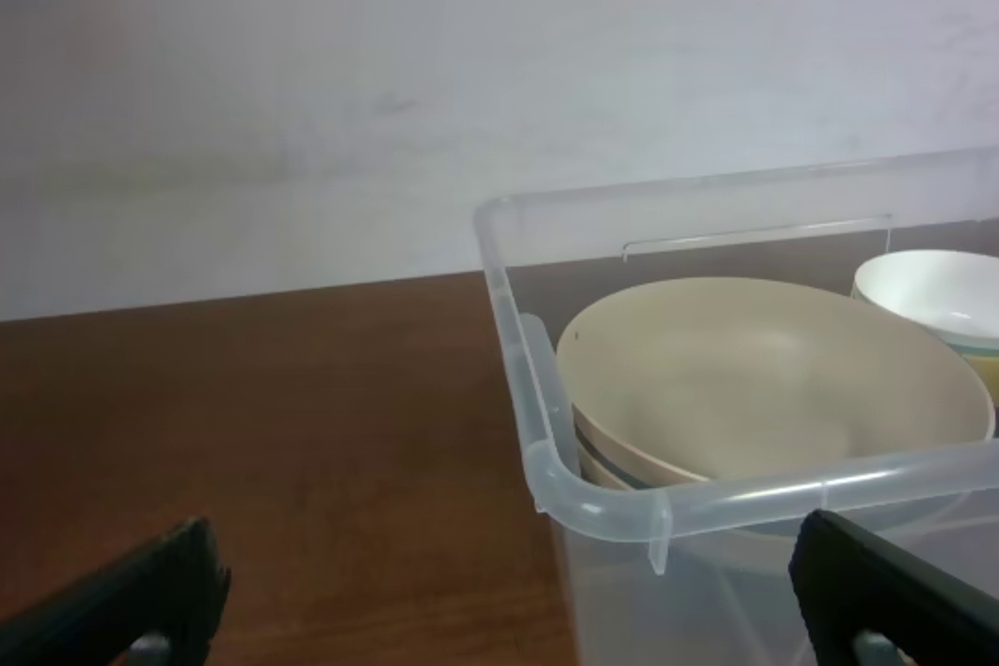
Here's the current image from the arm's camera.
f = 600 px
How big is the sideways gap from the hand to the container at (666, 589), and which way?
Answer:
Right 71 mm
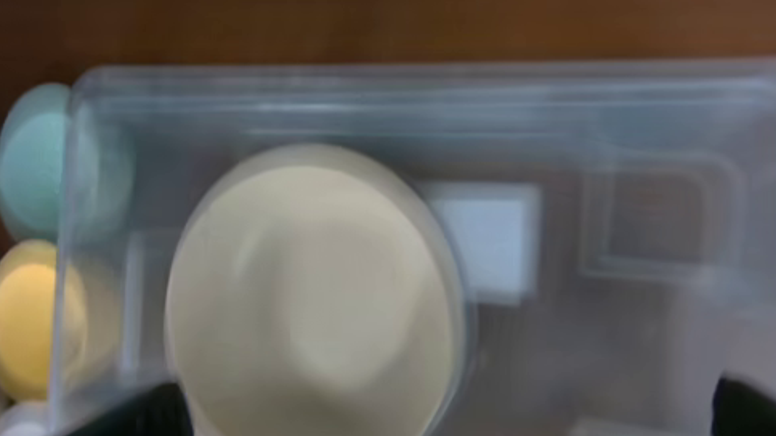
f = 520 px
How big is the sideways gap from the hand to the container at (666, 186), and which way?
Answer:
Right 134 mm
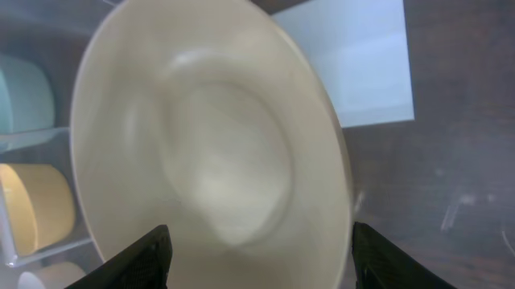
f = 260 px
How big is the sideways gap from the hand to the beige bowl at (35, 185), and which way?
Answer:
Left 247 mm
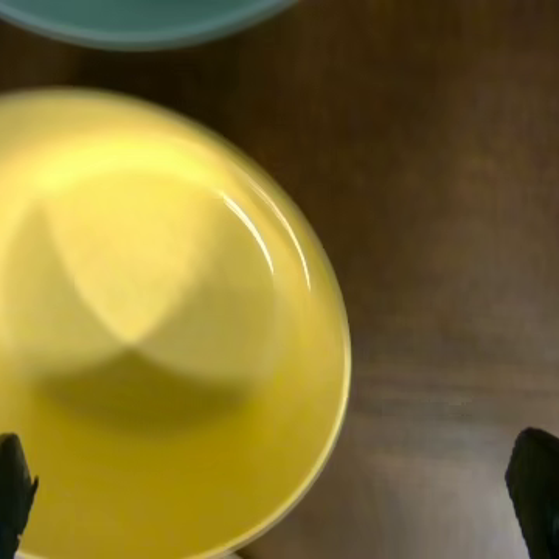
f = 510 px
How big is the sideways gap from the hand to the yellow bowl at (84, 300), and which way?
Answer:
Left 60 mm
